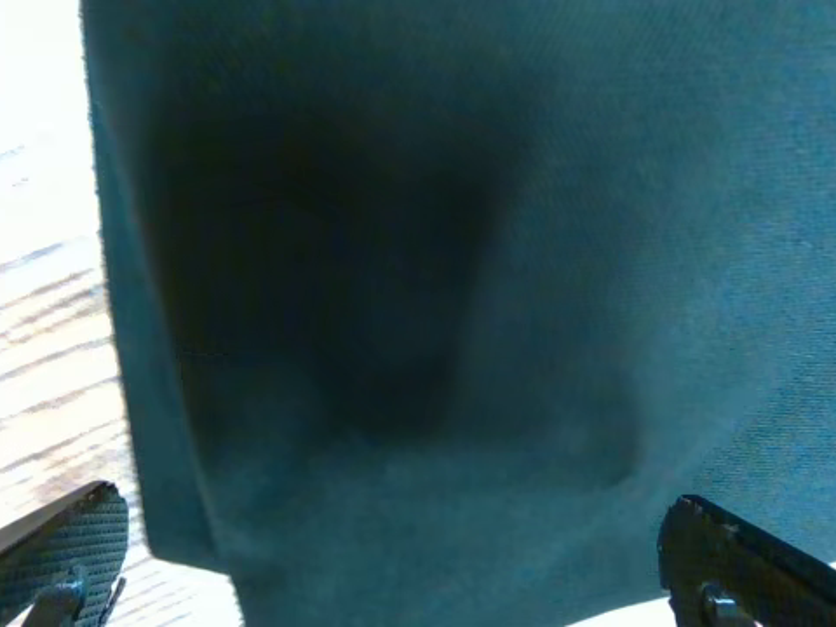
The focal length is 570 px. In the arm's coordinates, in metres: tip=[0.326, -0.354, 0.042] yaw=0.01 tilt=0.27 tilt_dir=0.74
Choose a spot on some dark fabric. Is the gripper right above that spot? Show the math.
Dark fabric: at (528, 241)
Going straight down, the gripper lands at: (359, 413)
Error right in the picture: about 0.037 m
Error up in the picture: about 0.041 m
Picture right, in the arm's axes = (cos(yaw), sin(yaw)) = (cos(0.01), sin(0.01)) = (1.000, 0.010)
Picture up, in the arm's axes = (-sin(yaw), cos(yaw)) = (-0.010, 1.000)
Move = error right * picture right + error up * picture up = 0.037 * (1.000, 0.010) + 0.041 * (-0.010, 1.000) = (0.037, 0.041) m
Goal = tip + move = (0.326, -0.354) + (0.037, 0.041) = (0.363, -0.313) m
Length of the move = sqrt(0.037^2 + 0.041^2) = 0.055 m
Lined up (within 0.02 m)? 0.055 >= 0.02, so no
